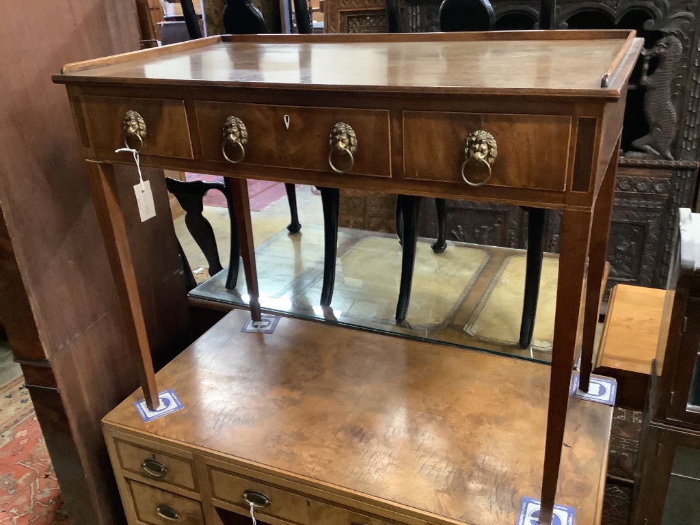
which farther the point at (197, 353) vs the drawer front at (297, 135):
the point at (197, 353)
which farther the tapered table leg at (595, 266) vs the point at (243, 107):
the tapered table leg at (595, 266)
which farther the point at (65, 389) vs the point at (182, 83):
the point at (65, 389)
the string on price tag at (135, 160) depth value:
5.2 feet
distance the tapered table leg at (595, 266) to the drawer front at (297, 135):
2.3 feet
